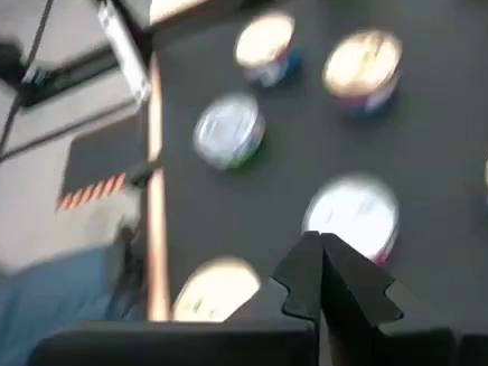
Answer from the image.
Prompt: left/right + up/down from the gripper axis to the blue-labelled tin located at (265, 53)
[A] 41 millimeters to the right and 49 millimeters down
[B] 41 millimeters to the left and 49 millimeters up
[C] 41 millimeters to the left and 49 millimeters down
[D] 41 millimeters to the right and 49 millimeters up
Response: [B] 41 millimeters to the left and 49 millimeters up

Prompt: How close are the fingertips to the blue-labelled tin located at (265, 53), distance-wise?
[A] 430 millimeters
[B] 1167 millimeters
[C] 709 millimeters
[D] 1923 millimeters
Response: [A] 430 millimeters

